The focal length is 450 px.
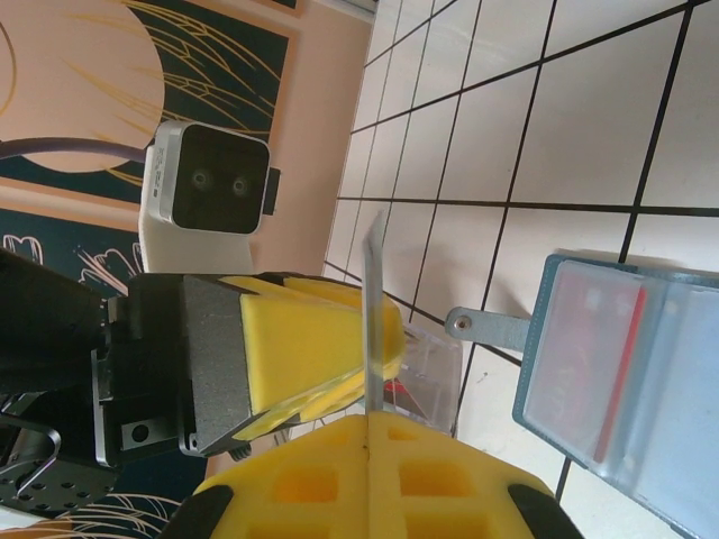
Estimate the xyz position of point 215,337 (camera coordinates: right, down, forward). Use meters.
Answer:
(-0.045, 0.020, 0.139)

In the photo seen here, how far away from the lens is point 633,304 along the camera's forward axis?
20.5cm

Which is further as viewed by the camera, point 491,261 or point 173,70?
point 173,70

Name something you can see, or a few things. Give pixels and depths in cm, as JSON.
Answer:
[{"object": "red card", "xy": [598, 359], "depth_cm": 21.9}]

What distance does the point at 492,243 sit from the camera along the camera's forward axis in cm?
32.2

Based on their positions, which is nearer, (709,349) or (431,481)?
(431,481)

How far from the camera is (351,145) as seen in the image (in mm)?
669

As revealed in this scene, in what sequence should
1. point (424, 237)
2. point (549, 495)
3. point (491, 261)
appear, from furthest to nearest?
point (424, 237), point (491, 261), point (549, 495)

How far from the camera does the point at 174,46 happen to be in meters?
0.651

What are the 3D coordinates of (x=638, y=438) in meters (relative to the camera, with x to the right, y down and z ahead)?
(0.124, 0.073, 0.195)

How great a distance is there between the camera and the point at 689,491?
17.4 centimetres

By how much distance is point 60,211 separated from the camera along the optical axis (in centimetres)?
63.7

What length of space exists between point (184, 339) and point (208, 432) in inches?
1.44

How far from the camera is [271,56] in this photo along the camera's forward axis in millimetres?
695

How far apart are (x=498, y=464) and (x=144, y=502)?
0.814m

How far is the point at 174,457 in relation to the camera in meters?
0.738

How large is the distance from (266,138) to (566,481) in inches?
25.01

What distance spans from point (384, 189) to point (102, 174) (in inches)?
16.90
